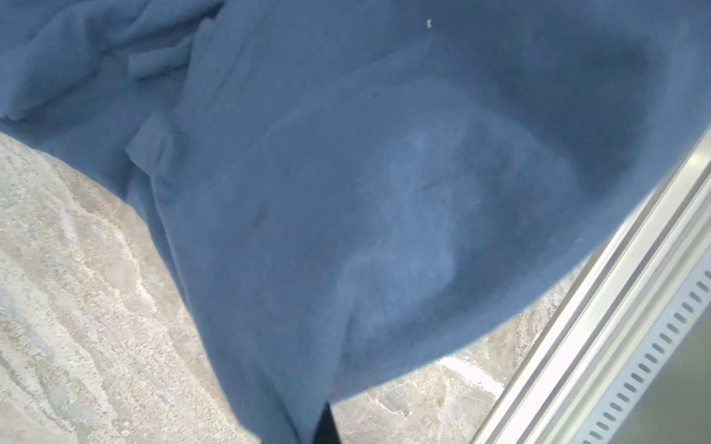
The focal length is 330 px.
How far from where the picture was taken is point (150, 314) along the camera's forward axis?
0.764 ft

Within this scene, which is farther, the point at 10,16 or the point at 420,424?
the point at 420,424

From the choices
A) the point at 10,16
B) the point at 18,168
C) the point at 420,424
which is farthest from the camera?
the point at 420,424

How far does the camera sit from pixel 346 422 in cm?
30.0

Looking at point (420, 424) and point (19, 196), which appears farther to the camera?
point (420, 424)

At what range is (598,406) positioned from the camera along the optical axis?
1.219ft

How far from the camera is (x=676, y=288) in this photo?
0.36m

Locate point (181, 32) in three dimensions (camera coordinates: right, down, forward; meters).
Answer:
(-0.108, -0.110, 0.188)

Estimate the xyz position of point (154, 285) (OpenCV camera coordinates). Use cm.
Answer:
(-15.1, 4.4, 22.9)

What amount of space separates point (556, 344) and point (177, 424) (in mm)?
341

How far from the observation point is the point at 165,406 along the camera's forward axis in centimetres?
25.2

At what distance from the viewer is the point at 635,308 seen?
0.36 meters

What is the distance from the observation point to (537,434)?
36.1cm

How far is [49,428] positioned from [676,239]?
55.4 centimetres

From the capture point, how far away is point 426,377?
31.3 centimetres

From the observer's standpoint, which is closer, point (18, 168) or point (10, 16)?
point (10, 16)

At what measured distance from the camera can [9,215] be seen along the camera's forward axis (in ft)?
0.63

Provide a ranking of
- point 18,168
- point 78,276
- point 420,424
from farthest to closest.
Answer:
1. point 420,424
2. point 78,276
3. point 18,168

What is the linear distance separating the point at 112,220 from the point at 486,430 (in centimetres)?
37.0

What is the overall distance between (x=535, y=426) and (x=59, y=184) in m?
0.45

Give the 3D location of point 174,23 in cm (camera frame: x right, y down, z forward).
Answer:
(-11.0, -11.3, 18.2)

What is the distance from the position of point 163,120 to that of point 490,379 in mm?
340

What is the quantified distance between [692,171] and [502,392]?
0.24 m
